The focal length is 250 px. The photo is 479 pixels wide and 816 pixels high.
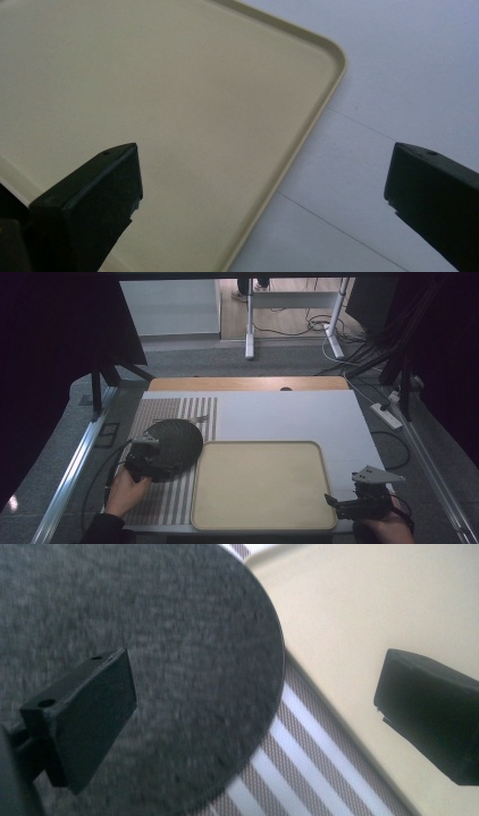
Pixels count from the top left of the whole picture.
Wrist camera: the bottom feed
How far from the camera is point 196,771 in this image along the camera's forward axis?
0.134 metres

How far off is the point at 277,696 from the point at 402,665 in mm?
83

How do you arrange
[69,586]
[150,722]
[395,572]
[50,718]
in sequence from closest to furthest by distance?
[50,718] < [150,722] < [69,586] < [395,572]

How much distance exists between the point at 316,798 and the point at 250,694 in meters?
0.081

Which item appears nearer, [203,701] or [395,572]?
[203,701]

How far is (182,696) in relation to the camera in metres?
0.154

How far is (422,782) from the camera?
0.174m

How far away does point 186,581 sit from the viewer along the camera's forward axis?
0.181 metres

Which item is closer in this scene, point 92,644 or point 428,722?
point 428,722

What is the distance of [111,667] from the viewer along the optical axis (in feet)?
0.239

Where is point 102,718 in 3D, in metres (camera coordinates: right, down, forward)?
(-0.039, 0.011, 0.070)

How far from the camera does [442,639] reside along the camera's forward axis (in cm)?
22.5

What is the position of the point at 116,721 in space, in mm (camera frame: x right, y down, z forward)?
(-39, 13, 77)

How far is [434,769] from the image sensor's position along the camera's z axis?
0.590 ft

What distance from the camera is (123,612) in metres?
0.168

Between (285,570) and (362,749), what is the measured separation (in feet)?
0.526

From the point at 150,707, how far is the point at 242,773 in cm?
7.0
